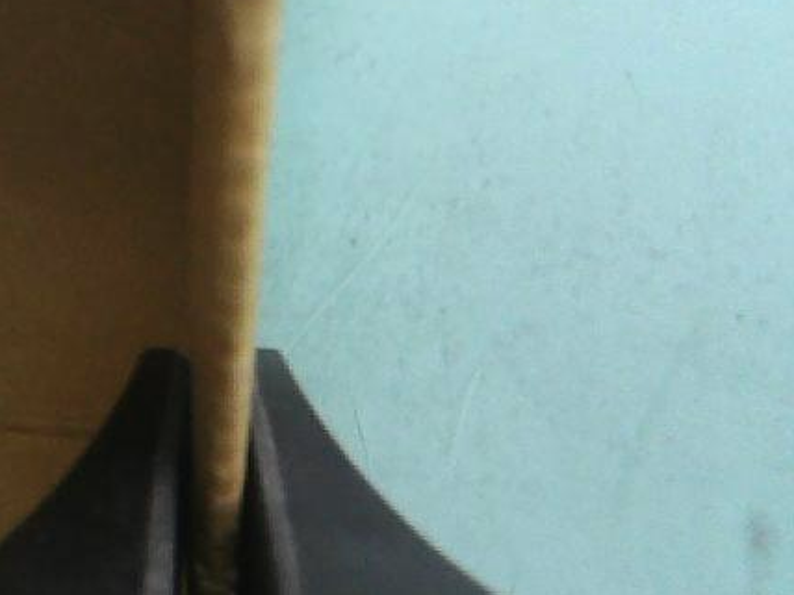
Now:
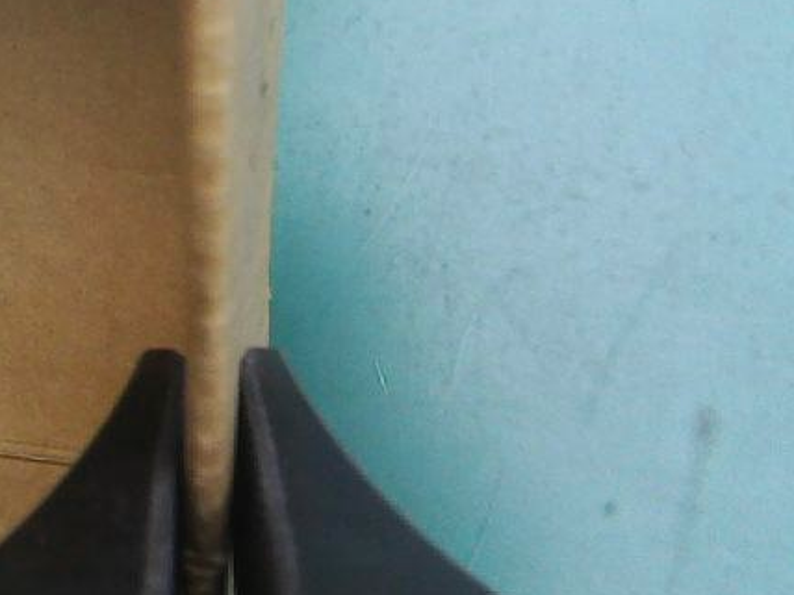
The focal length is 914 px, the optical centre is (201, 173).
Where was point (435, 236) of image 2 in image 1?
[430, 278]
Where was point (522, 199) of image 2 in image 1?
[528, 251]
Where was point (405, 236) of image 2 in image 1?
[395, 274]
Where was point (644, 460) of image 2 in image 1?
[690, 568]
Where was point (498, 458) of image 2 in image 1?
[511, 552]
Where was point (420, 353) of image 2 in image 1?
[412, 409]
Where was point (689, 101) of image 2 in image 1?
[697, 178]
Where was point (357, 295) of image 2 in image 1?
[335, 333]
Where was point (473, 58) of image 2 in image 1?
[471, 106]
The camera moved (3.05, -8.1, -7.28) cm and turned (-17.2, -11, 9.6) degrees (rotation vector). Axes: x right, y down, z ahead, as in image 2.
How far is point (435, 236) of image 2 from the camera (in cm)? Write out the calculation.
Same point in image 1: (430, 278)
Lens distortion: small
Corrected for the turn = (430, 278) rotated by (17.2, 11, -9.6) degrees = (627, -60)
Shift in y = -60 − 236 = -296 px
Pixels from centre = -60 − 173 = -233 px
Depth = (focal length × move down − pixels from centre × move ahead) / shift = (914 × (-8.1) − (-233) × (-7.28)) / (-296) = (-7403.4 − 1696.24) / (-296) = -9099.64 / (-296) = 30.7 cm
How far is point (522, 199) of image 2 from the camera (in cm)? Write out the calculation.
Same point in image 1: (528, 251)
Lens distortion: small
Corrected for the turn = (528, 251) rotated by (17.2, 11, -9.6) degrees = (743, -112)
Shift in y = -112 − 199 = -311 px
Pixels from centre = -112 − 173 = -285 px
Depth = (focal length × move down − pixels from centre × move ahead) / shift = (914 × (-8.1) − (-285) × (-7.28)) / (-311) = (-7403.4 − 2074.8) / (-311) = -9478.2 / (-311) = 30.5 cm
